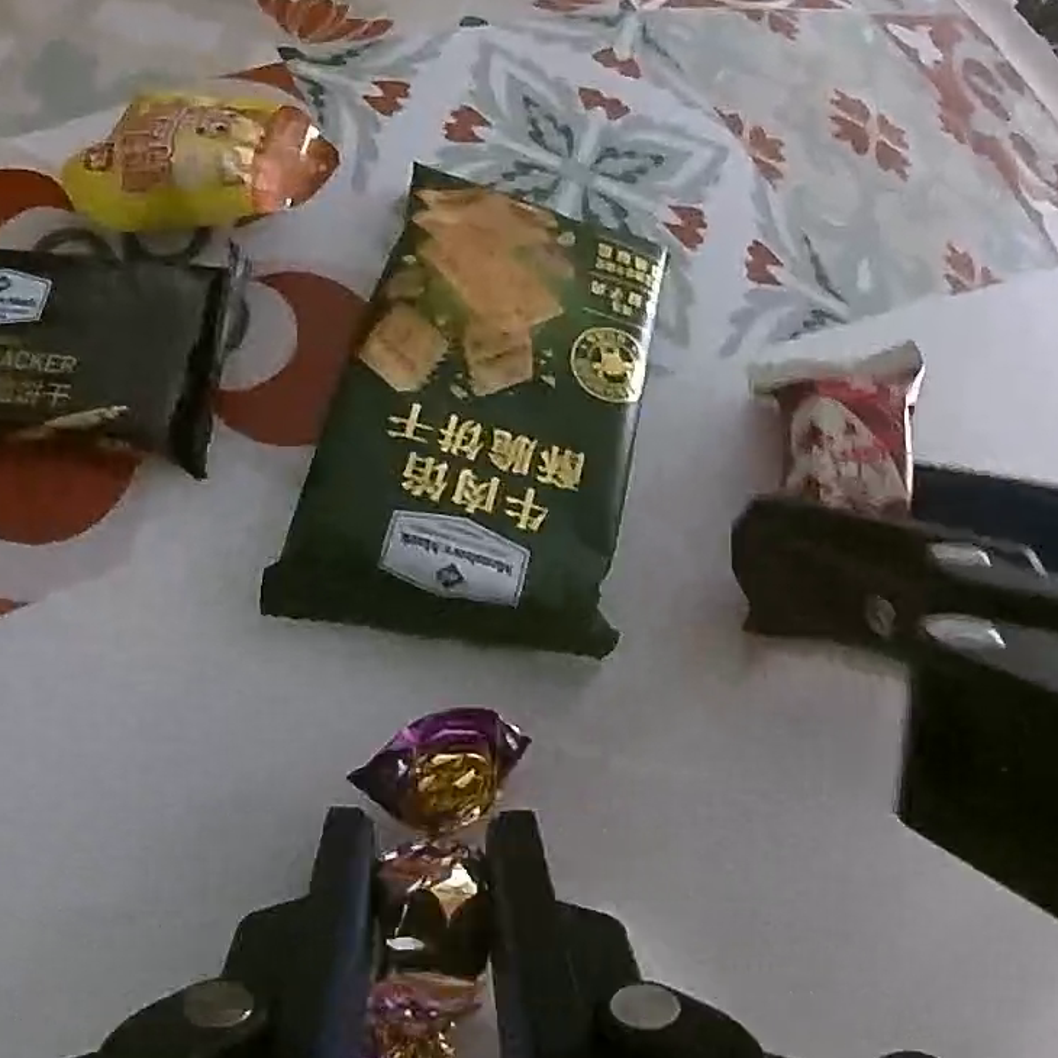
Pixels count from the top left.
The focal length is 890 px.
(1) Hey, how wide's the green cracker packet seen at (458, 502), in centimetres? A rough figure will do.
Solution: Roughly 5 cm.
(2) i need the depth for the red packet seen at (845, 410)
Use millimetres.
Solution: Maybe 137 mm.
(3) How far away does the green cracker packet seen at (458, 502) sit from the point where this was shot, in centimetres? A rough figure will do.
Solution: Around 13 cm.
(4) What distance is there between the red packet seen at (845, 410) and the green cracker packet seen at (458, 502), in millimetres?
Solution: Roughly 69 mm.
